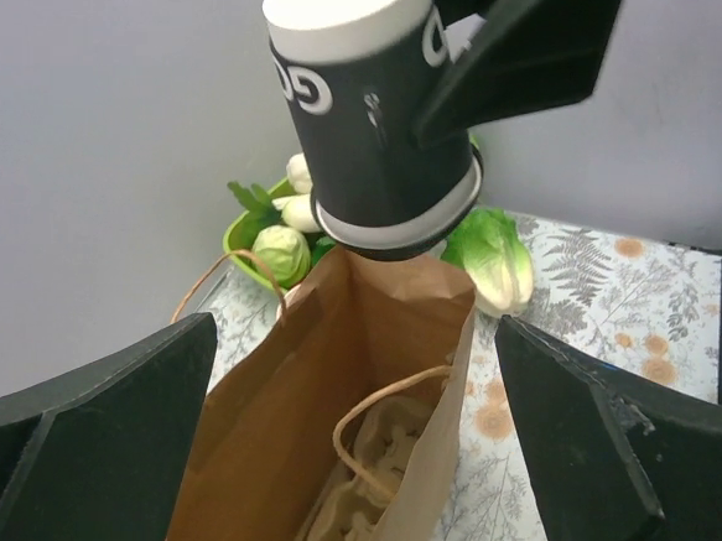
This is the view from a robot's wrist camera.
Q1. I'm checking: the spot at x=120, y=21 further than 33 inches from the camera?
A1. no

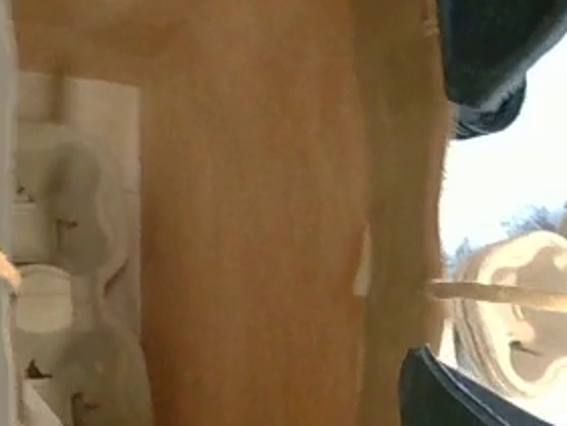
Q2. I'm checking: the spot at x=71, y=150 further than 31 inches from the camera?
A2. no

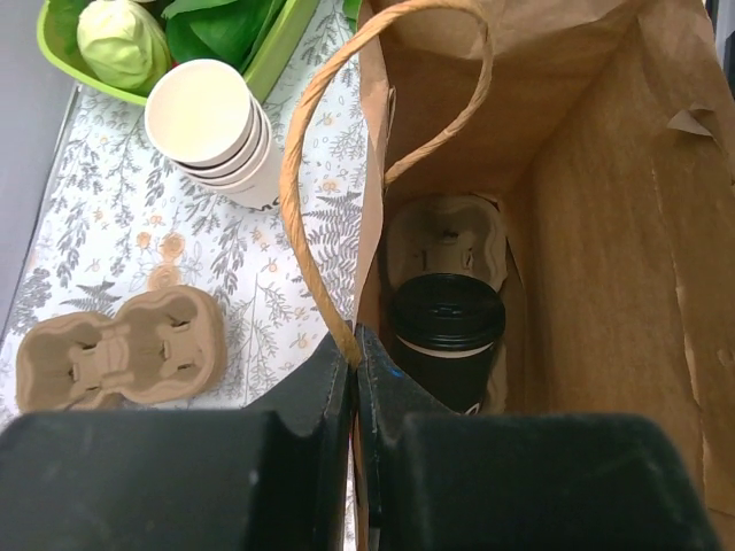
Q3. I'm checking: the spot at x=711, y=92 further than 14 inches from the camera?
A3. no

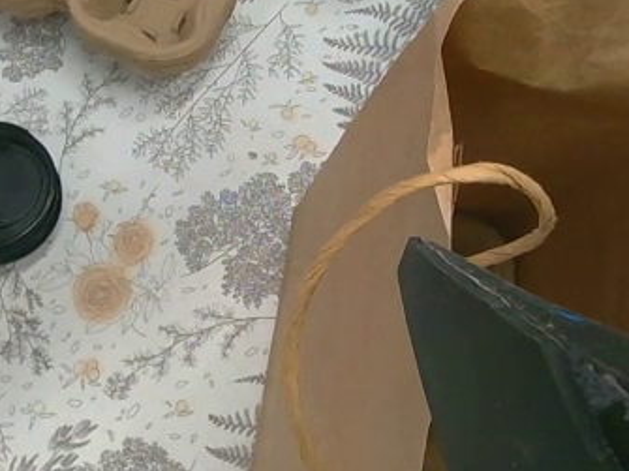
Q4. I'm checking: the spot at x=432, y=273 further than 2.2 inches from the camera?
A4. yes

